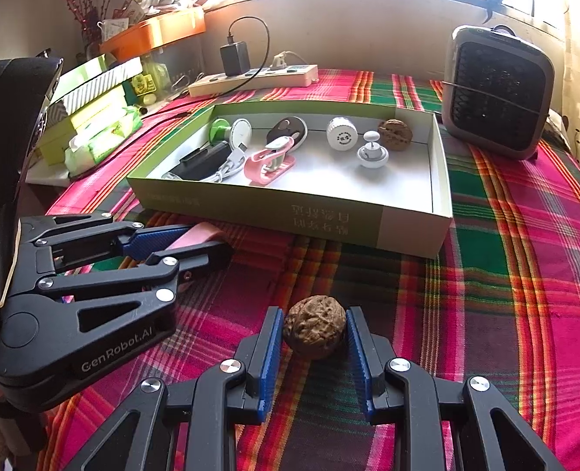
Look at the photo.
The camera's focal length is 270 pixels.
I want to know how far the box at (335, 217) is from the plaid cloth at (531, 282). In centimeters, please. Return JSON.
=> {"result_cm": 13.7}
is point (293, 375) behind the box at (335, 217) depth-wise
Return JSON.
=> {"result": false}
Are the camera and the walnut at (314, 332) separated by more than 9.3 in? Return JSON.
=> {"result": false}
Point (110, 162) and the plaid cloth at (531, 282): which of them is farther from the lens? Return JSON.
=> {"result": "point (110, 162)"}
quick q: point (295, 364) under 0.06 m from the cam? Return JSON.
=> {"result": false}
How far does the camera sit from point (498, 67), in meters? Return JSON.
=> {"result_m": 0.153}
